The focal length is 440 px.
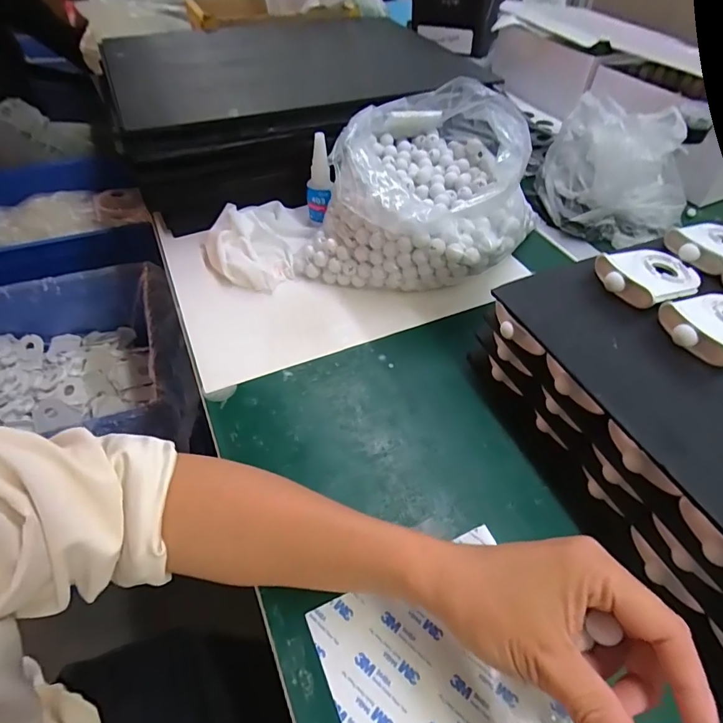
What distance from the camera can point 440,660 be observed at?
265 mm

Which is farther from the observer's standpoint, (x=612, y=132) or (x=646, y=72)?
(x=646, y=72)

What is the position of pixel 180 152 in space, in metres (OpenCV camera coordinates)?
(-0.196, -0.226, 0.476)

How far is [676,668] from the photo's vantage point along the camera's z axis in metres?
0.182

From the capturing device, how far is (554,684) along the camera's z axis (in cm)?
18.8

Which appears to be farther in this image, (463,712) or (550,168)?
(550,168)

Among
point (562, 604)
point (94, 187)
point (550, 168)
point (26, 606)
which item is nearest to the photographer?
point (562, 604)

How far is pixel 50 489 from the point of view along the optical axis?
236 mm

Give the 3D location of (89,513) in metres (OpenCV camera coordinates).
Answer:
(-0.151, 0.084, 0.244)

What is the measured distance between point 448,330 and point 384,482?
18.5 centimetres

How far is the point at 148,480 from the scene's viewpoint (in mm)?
269

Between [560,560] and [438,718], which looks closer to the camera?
[560,560]

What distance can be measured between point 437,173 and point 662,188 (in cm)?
31.5

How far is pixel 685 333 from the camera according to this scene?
0.315 meters

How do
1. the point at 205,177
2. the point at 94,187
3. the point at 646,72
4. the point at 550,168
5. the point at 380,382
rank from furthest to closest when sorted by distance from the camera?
the point at 94,187
the point at 646,72
the point at 550,168
the point at 205,177
the point at 380,382

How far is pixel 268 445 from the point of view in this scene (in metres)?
0.360

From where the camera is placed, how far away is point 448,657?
26.6 cm

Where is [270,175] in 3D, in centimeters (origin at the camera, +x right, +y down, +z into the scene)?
(-11.2, -22.9, 54.3)

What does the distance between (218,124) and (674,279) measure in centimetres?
47.8

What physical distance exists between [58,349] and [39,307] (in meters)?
0.103

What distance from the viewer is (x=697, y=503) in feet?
0.819

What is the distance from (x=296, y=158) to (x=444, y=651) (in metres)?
0.520

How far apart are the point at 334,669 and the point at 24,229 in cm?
134.9
